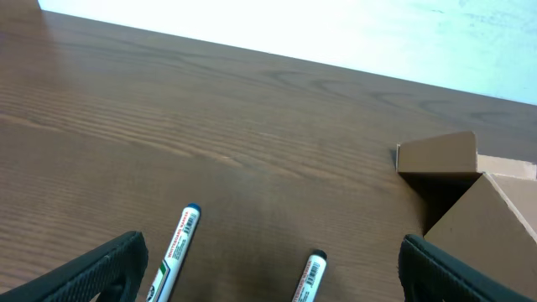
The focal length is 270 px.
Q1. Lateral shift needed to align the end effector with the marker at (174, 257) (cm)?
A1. 8 cm to the left

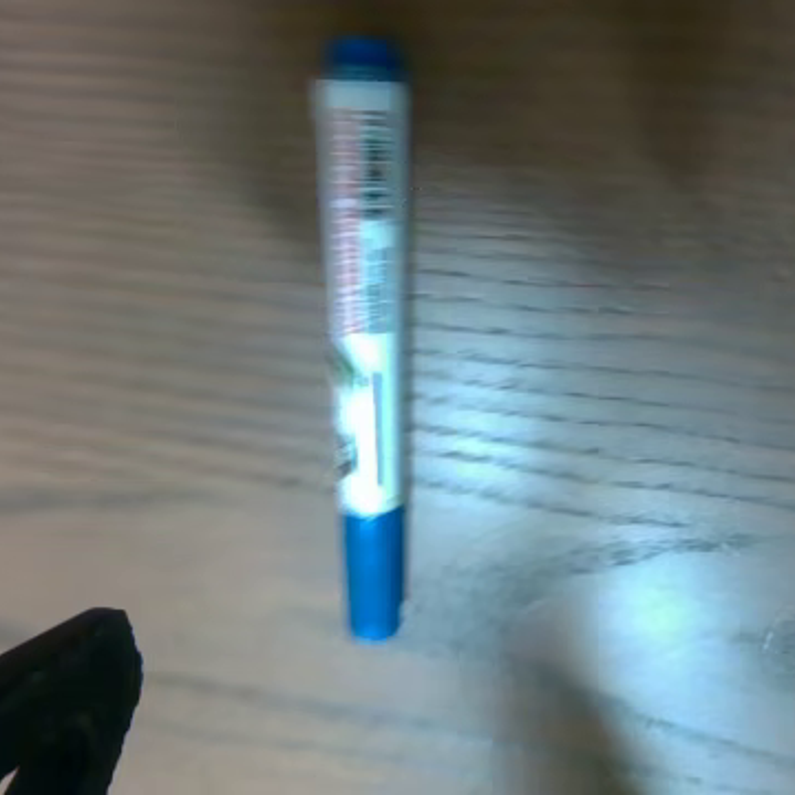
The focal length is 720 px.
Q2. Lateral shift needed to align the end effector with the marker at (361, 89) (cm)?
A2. 2 cm to the left

